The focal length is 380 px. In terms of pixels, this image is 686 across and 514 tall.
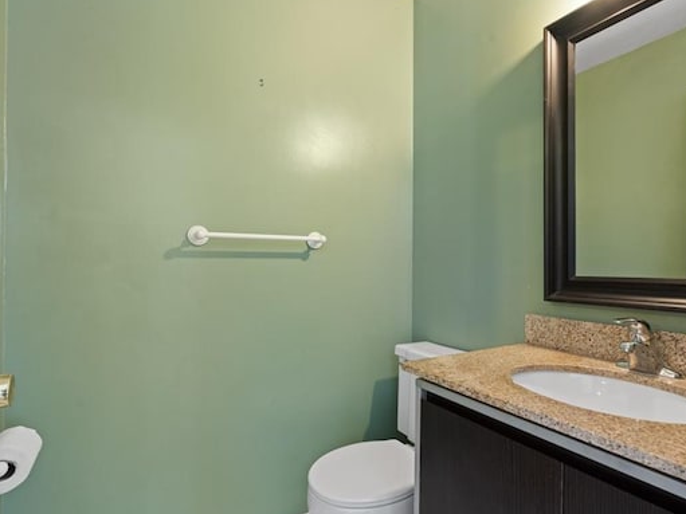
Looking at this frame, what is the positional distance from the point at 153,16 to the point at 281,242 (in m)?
0.87

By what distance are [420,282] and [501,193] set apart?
0.58 meters

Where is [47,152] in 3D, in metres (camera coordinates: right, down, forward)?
(-0.88, -0.31, 1.22)

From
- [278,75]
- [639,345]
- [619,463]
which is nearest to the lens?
[619,463]

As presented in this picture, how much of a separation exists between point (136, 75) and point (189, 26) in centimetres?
27

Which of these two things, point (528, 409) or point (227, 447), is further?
point (227, 447)

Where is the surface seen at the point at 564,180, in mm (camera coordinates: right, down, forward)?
(673, -232, 1100)

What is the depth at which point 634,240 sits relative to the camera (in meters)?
0.97

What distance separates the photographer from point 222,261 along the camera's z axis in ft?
4.69

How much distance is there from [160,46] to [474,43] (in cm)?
114

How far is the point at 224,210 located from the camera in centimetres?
143

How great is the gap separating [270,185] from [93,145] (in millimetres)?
563

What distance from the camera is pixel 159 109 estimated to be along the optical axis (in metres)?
1.34

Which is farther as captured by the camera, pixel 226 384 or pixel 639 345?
pixel 226 384

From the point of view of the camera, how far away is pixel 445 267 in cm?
159

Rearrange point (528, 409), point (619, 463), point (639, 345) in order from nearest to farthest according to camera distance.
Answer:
point (619, 463) → point (528, 409) → point (639, 345)

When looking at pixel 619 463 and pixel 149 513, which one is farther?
pixel 149 513

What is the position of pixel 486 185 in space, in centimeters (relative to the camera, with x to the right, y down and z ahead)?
(54, -27, 139)

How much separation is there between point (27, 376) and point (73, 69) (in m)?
0.93

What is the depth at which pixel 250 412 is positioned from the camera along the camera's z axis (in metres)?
1.48

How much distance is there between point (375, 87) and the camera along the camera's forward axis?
1.71 m

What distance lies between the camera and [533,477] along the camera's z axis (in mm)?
651

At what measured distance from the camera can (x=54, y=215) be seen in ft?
4.02
